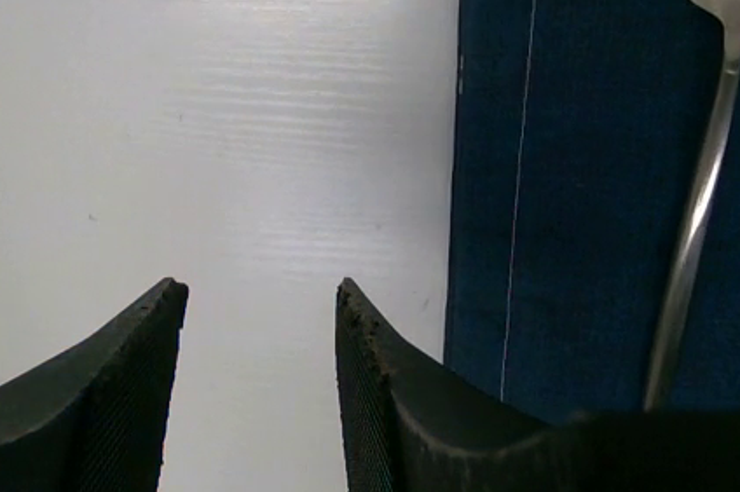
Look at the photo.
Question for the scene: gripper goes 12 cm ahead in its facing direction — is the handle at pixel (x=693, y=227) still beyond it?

No

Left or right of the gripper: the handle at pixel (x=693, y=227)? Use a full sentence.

The side of the gripper that the handle at pixel (x=693, y=227) is on is the right.

